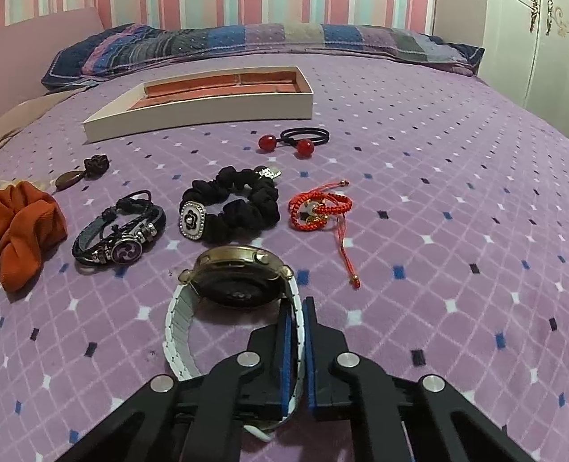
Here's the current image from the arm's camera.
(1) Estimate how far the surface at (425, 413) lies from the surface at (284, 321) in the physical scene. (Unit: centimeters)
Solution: 5.9 cm
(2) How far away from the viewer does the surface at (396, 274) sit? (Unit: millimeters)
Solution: 141 mm
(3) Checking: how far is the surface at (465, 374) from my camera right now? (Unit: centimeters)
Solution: 9.5 cm
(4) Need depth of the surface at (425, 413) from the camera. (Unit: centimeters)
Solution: 5.4 cm
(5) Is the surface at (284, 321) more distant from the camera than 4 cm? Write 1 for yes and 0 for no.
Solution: 1
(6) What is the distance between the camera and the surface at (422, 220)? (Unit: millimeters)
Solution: 175 mm
